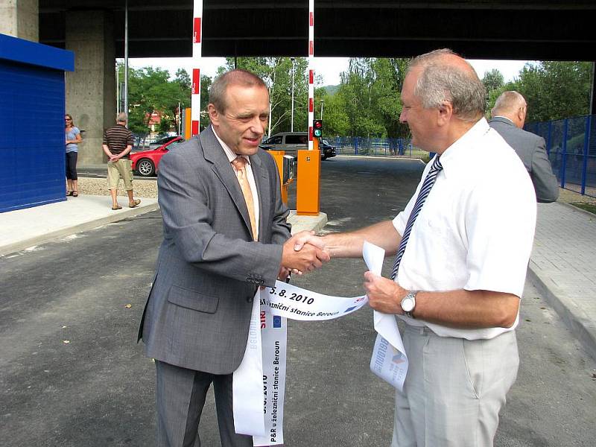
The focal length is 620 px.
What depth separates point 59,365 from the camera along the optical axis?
15.5 ft

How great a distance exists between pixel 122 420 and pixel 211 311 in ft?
5.75

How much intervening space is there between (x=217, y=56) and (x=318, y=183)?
108 feet

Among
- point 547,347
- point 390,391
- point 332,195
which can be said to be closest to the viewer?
point 390,391

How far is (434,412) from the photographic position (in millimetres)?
2062

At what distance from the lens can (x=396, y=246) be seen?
2.64 metres

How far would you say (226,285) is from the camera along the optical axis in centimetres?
251

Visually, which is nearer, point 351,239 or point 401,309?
point 401,309

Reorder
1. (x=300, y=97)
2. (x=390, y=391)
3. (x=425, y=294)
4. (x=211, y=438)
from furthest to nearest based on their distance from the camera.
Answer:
1. (x=300, y=97)
2. (x=390, y=391)
3. (x=211, y=438)
4. (x=425, y=294)

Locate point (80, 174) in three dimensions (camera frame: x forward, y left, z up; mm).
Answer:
(24094, 8373, 1881)

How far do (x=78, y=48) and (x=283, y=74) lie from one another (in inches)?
1681

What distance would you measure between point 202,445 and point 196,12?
21.4ft

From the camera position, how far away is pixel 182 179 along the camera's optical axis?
2.41 meters

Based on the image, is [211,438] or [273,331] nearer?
[273,331]

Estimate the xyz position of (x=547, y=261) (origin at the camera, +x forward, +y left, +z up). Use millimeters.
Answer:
(8414, -3355, -507)

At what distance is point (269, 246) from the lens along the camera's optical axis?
7.86 feet

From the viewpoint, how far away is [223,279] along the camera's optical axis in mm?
2504

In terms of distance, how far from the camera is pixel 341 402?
411 cm

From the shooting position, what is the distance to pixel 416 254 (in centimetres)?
206

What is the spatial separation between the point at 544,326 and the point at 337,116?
227 ft

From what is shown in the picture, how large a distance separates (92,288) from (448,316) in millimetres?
5792

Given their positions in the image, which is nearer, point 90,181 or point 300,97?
point 90,181

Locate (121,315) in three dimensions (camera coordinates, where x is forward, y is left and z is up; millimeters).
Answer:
(6008, 1694, -885)
